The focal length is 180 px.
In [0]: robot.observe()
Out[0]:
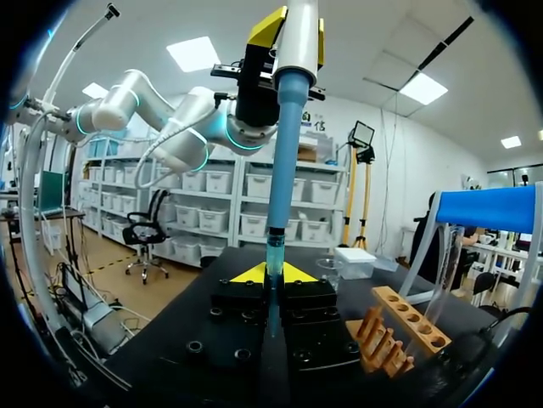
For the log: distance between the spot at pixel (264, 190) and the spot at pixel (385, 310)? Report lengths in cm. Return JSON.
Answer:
{"estimate_cm": 166}
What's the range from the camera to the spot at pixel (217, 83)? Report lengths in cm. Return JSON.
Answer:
{"estimate_cm": 229}
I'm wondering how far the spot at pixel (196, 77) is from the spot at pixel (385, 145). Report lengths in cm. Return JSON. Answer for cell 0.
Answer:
{"estimate_cm": 310}
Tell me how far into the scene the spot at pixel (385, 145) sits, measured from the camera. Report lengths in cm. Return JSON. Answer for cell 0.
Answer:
{"estimate_cm": 233}
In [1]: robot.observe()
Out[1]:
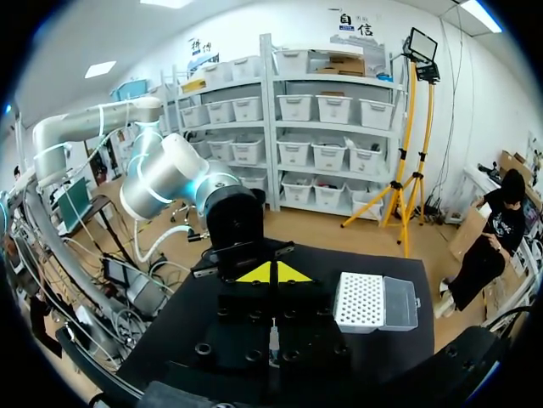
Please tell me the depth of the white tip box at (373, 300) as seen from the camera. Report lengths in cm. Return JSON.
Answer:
{"estimate_cm": 28}
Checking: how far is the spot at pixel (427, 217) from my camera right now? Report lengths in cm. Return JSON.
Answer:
{"estimate_cm": 161}
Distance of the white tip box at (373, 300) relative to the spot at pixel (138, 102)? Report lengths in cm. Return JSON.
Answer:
{"estimate_cm": 83}
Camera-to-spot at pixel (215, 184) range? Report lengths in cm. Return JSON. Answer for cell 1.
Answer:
{"estimate_cm": 29}
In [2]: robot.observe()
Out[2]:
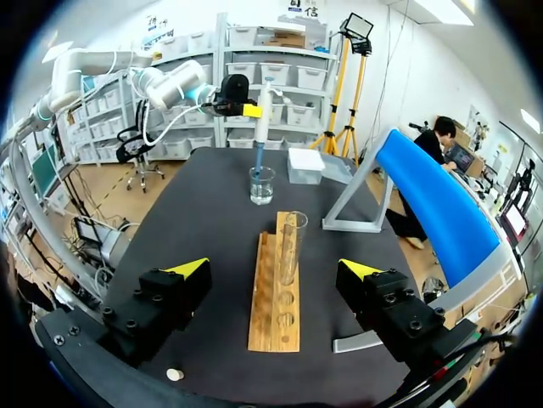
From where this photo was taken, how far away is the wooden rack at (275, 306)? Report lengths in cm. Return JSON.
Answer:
{"estimate_cm": 20}
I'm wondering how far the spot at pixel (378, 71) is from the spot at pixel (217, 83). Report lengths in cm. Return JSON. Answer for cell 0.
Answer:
{"estimate_cm": 231}
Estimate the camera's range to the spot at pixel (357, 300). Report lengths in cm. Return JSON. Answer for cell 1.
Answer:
{"estimate_cm": 29}
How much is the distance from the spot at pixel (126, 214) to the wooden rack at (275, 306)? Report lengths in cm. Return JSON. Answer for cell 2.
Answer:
{"estimate_cm": 188}
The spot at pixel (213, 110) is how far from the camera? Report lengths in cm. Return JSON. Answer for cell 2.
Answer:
{"estimate_cm": 45}
